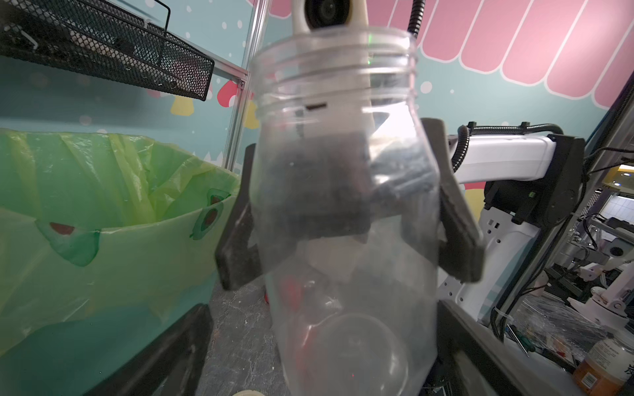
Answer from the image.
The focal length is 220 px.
For alignment with the green-bagged bin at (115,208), the direction of travel is left.
The distance from the camera to the green-bagged bin is twenty-nine centimetres.
